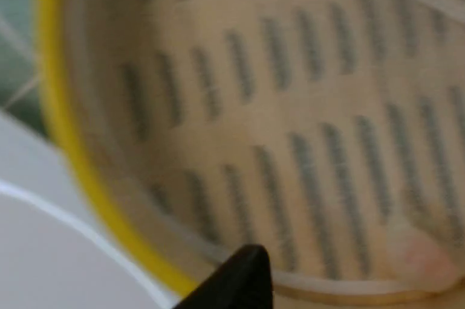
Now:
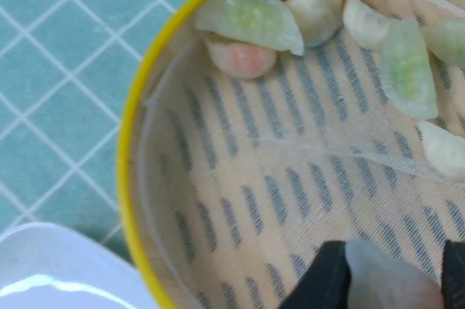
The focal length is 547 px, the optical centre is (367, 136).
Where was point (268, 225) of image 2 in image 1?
[262, 90]
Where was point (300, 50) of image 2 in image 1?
out of view
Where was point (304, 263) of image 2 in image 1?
[308, 147]
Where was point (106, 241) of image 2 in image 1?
[10, 105]
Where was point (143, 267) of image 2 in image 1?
[71, 149]
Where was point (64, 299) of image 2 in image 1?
out of view
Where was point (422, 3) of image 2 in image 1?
out of view
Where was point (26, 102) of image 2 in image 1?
out of view
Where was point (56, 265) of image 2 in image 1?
out of view
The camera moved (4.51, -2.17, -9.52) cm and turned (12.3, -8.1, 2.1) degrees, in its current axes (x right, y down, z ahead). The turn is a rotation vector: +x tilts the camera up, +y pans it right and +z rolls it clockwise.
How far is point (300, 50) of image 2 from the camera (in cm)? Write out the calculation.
Same point in image 1: out of view, so can't triangulate
Depth by eye: about 31.6 cm
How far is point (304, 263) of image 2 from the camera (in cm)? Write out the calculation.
Same point in image 1: (308, 147)
Lens distortion: small
With the camera's turn undone = (308, 147) rotated by (-12.3, 8.1, -2.1) degrees = (388, 267)
Parallax in x = 388 - 304 = 84 px
Pixels from centre = 388 - 367 = 21 px
Depth = (focal length * move right - pixels from centre * move ahead) / parallax = (547 * 4.51 - 21 * (-9.52)) / 84 = (2466.97 - (-199.92)) / 84 = 2666.89 / 84 = 31.7 cm
